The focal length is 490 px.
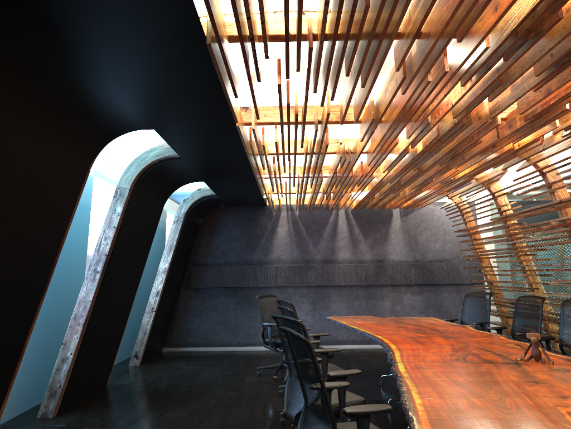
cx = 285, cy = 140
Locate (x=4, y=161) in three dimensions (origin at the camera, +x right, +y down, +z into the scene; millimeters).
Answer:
(-2080, 153, 3623)

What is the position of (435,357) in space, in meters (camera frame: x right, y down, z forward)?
(1.35, 1.95, 4.43)

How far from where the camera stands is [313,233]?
11023mm

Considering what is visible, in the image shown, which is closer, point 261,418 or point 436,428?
point 436,428

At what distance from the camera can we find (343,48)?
3027 mm

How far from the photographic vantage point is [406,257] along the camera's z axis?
10870mm

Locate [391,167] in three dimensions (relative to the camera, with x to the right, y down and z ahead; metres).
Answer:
(1.43, 0.36, 6.56)

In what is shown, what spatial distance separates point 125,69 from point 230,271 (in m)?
7.95

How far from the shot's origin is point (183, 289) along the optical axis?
1074 centimetres

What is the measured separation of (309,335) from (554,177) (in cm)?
374

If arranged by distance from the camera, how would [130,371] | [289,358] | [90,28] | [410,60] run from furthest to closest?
[130,371], [289,358], [410,60], [90,28]

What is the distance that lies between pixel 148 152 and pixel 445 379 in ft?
14.6

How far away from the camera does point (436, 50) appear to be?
3184mm

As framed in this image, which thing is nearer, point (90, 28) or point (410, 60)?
point (90, 28)

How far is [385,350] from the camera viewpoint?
196 inches

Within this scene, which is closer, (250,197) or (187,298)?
(250,197)

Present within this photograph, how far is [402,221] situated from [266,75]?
23.2 feet

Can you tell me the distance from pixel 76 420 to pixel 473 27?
19.0 feet

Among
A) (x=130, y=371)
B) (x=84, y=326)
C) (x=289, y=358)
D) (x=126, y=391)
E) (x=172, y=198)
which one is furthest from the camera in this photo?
(x=172, y=198)

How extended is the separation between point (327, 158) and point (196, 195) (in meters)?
2.73

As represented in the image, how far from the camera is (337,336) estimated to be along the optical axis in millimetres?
10456

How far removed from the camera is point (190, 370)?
8.29m

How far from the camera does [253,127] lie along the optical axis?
4676 mm
